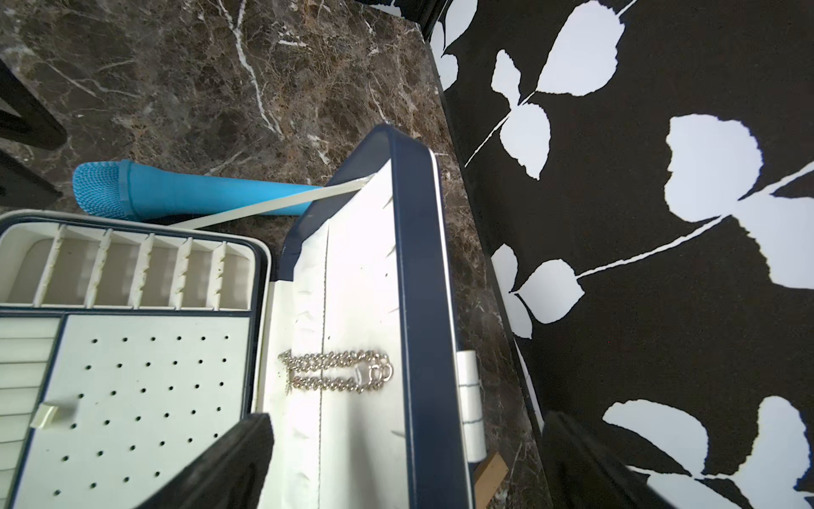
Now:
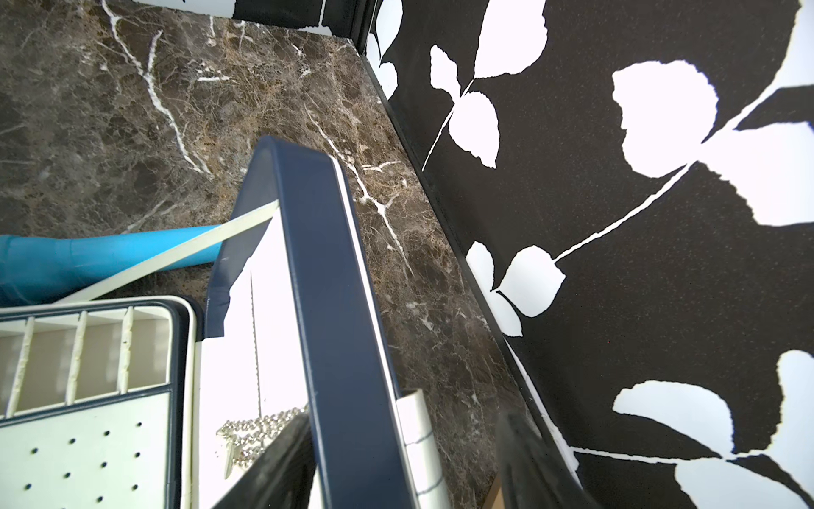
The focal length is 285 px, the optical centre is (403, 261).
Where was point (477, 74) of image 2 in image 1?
[539, 87]
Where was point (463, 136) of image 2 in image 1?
[512, 143]
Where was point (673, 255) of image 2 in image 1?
[689, 294]
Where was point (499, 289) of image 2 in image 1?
[518, 292]
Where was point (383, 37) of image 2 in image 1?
[451, 29]
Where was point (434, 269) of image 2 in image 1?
[462, 261]
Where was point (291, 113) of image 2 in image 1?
[356, 89]
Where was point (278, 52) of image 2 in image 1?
[352, 26]
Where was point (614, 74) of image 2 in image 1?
[672, 119]
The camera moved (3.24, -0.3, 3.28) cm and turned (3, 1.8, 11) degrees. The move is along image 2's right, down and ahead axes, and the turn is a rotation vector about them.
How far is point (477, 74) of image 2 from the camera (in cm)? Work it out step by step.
Same point in image 1: (539, 87)
Lens distortion: small, but non-square pixels can throw off triangulation
Depth by eye ≈ 34.8 cm
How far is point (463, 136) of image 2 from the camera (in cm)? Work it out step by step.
Same point in image 1: (512, 143)
Lens distortion: small, but non-square pixels can throw off triangulation
Depth by eye ≈ 38.4 cm
